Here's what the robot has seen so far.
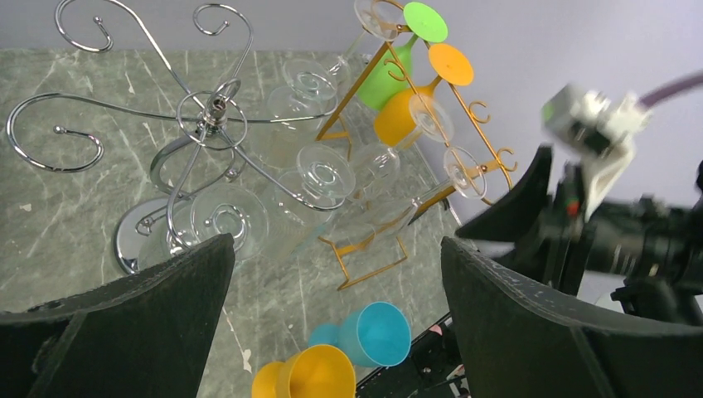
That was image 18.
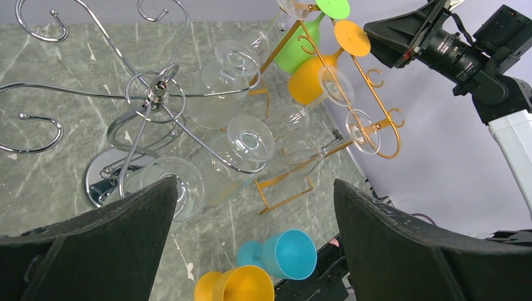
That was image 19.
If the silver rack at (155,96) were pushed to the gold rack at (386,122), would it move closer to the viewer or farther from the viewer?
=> Farther.
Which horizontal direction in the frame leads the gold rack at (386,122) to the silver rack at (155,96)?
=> Left.
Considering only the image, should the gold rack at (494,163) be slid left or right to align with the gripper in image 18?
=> Left.
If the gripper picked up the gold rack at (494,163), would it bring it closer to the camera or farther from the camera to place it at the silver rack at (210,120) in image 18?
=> Closer.
